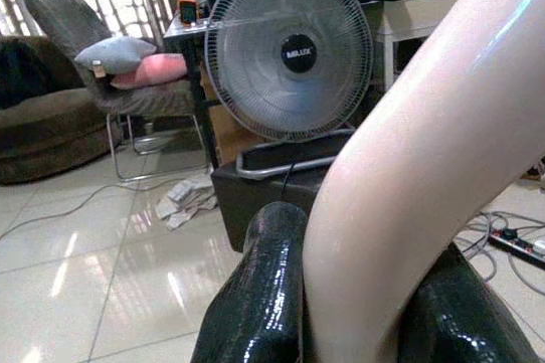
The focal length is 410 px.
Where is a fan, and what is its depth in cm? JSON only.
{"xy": [289, 46], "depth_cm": 98.8}
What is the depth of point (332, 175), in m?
0.068
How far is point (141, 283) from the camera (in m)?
1.231
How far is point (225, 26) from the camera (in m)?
0.954
